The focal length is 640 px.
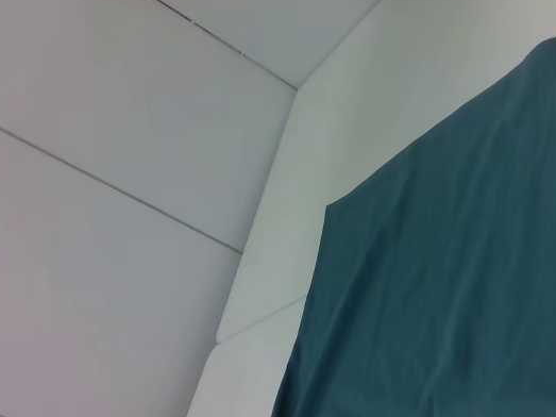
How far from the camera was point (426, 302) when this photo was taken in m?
0.558

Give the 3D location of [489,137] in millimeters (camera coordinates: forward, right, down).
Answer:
(599, 198, -66)

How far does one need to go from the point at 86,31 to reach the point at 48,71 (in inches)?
4.19

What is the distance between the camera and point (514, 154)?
550mm

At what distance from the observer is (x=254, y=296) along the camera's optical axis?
3.244 feet

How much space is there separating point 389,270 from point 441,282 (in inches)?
3.69

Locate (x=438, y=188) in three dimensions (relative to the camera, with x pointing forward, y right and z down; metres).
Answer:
(0.638, 0.160, -0.020)

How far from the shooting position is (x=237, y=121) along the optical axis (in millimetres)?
1242

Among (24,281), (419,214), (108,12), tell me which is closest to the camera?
(419,214)

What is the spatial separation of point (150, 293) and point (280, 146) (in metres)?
0.397

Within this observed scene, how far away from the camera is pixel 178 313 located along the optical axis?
108.6cm

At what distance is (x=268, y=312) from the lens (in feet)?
2.967

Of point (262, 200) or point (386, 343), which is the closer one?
point (386, 343)

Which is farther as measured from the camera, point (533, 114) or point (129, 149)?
point (129, 149)

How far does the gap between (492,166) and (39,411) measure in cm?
74.5

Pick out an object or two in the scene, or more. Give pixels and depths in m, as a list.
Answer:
- shirt (490,309): 0.476 m

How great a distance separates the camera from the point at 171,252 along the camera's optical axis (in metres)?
1.105

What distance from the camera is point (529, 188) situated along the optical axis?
50.8cm
